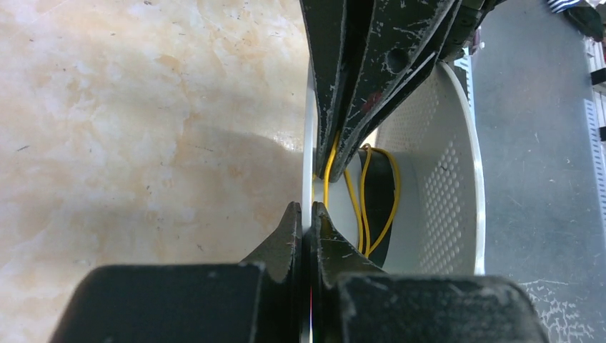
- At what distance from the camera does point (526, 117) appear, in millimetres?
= 514
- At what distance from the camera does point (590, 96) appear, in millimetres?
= 641
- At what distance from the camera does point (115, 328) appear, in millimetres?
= 30
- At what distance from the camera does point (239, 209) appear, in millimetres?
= 279
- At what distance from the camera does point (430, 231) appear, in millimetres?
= 153
